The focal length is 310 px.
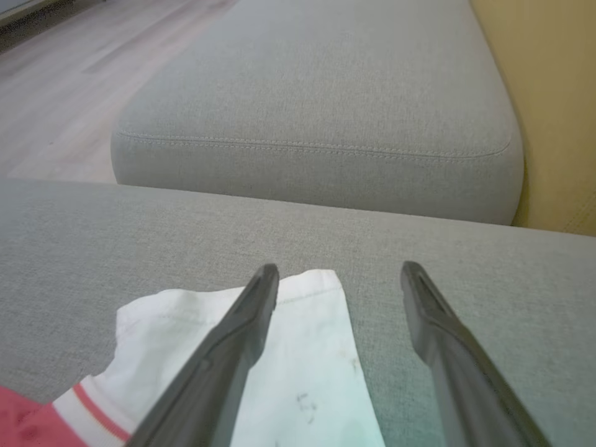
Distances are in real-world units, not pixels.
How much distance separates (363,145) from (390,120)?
44 mm

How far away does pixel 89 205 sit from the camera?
0.935ft

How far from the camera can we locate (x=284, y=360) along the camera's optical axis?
146mm

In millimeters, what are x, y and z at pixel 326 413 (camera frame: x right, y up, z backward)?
(12, -83, -126)

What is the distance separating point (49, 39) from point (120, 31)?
0.447 metres

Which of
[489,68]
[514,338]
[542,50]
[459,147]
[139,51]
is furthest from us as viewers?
[139,51]

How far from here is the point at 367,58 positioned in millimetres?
425

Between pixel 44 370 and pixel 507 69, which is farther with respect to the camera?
pixel 507 69

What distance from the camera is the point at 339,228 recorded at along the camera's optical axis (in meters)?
0.229

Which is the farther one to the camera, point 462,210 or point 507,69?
point 507,69

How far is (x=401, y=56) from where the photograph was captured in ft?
1.394

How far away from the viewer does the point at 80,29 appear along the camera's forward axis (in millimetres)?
2068

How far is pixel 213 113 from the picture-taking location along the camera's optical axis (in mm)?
403

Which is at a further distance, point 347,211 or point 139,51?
point 139,51

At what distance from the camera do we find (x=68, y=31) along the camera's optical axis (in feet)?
6.730

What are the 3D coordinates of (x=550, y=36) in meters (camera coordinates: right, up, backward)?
(0.308, 0.232, -0.348)

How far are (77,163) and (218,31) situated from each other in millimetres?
723

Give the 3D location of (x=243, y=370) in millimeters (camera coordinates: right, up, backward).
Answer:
(-14, -37, -76)

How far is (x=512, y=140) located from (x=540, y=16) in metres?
0.204

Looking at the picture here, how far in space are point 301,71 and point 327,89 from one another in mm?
57

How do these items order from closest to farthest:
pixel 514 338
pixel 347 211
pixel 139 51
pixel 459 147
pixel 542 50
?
pixel 514 338 < pixel 347 211 < pixel 459 147 < pixel 542 50 < pixel 139 51

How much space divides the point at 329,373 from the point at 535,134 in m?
0.398

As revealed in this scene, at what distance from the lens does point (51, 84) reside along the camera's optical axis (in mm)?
1503
